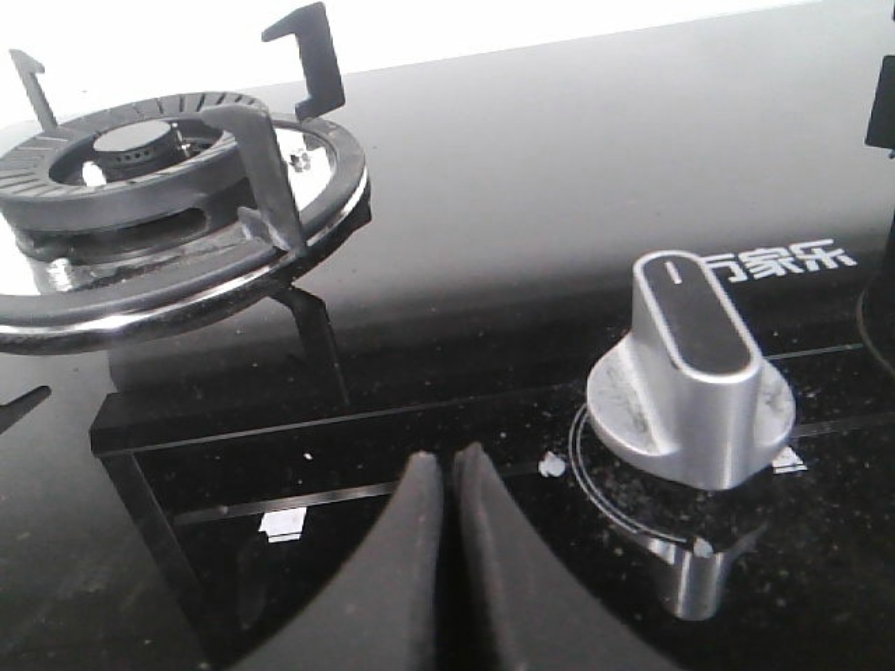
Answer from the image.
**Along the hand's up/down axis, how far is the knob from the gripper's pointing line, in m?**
up: 0.016 meters

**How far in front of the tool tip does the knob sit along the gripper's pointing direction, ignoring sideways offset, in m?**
about 0.018 meters

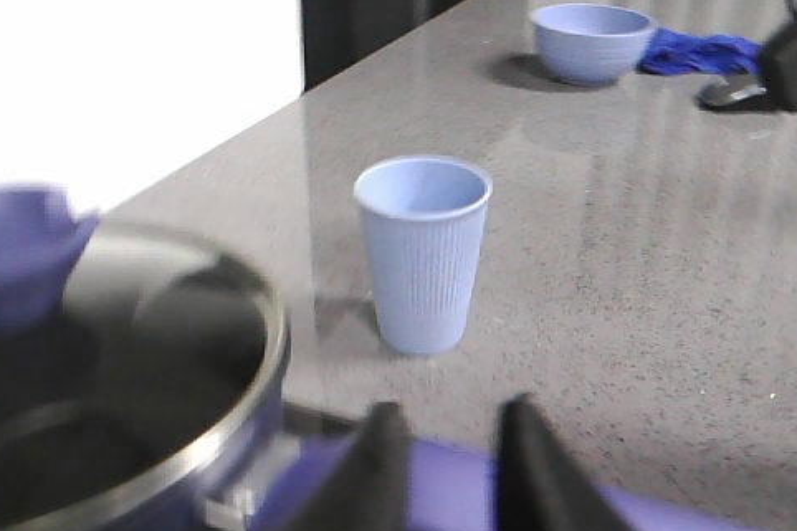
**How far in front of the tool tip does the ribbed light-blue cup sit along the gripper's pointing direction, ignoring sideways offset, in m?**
about 0.347 meters

